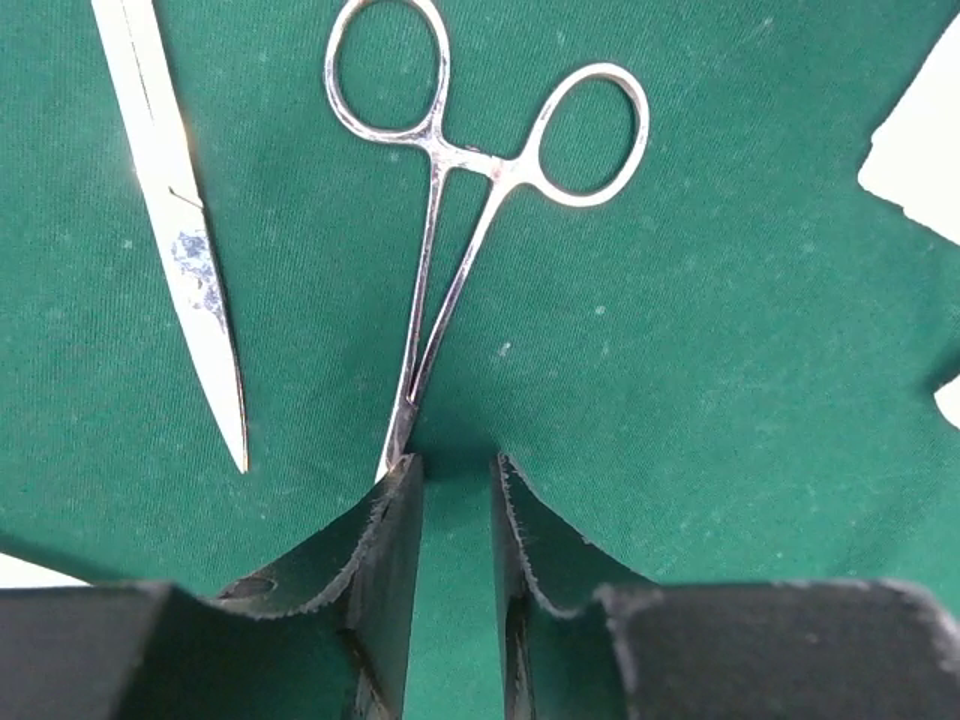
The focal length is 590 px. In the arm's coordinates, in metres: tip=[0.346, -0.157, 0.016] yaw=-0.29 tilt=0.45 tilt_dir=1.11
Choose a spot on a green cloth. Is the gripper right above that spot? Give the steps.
Green cloth: pixel (708, 356)
Going straight down, the gripper lands at: (457, 458)
Gap right in the picture ≈ 0.063 m
Gap up in the picture ≈ 0.025 m
Picture right, in the arm's axes = (cos(yaw), sin(yaw)) = (cos(-0.29), sin(-0.29)) = (0.958, -0.286)
Picture up, in the arm's axes = (-sin(yaw), cos(yaw)) = (0.286, 0.958)
Move = gap right × picture right + gap up × picture up = 0.063 × (0.958, -0.286) + 0.025 × (0.286, 0.958) = (0.068, 0.006) m
Goal = tip + move = (0.346, -0.157) + (0.068, 0.006) = (0.414, -0.151) m
Distance to move = √(0.068² + 0.006²) = 0.068 m
Lined up (within 0.02 m)? 0.068 ≥ 0.02, so no
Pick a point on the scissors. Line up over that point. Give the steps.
Scissors: pixel (144, 86)
Going straight down, the gripper lands at: (457, 458)
Gap right in the picture ≈ -0.058 m
Gap up in the picture ≈ 0.085 m
Picture right, in the arm's axes = (cos(yaw), sin(yaw)) = (cos(-0.29), sin(-0.29)) = (0.958, -0.286)
Picture up, in the arm's axes = (-sin(yaw), cos(yaw)) = (0.286, 0.958)
Move = gap right × picture right + gap up × picture up = -0.058 × (0.958, -0.286) + 0.085 × (0.286, 0.958) = (-0.031, 0.098) m
Goal = tip + move = (0.346, -0.157) + (-0.031, 0.098) = (0.315, -0.059) m
Distance to move = √((-0.031)² + 0.098²) = 0.103 m
Lined up before the move (within 0.02 m)? 0.103 ≥ 0.02, so no
